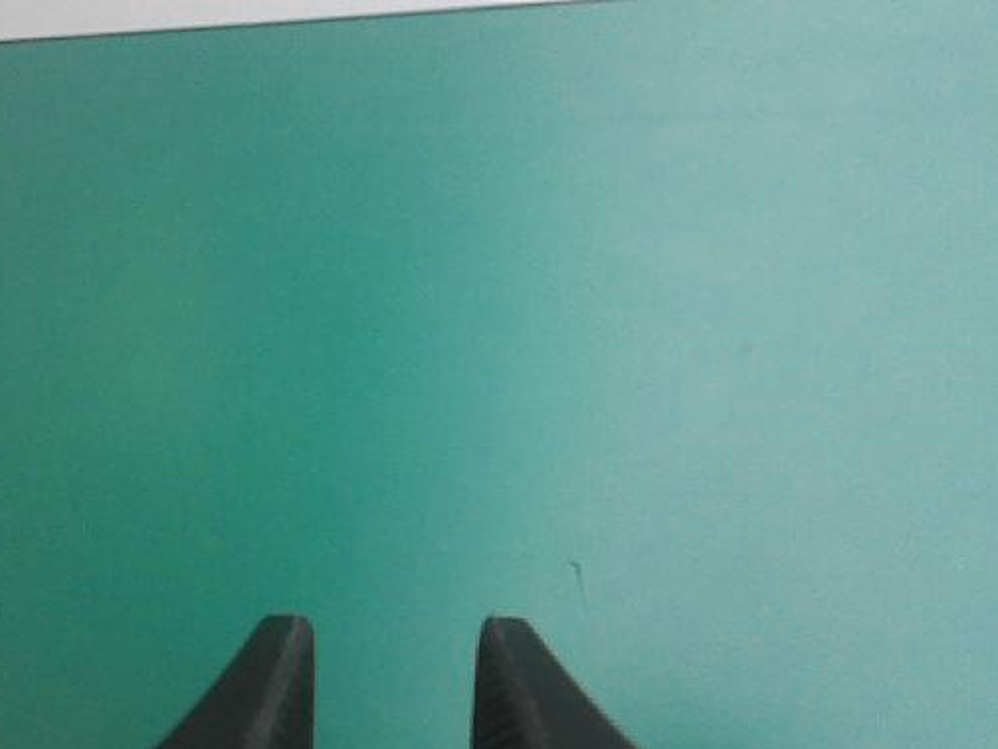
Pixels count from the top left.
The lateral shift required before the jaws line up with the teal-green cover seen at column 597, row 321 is 6.8 cm right.
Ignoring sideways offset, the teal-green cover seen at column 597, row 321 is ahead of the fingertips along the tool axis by 20.8 cm.
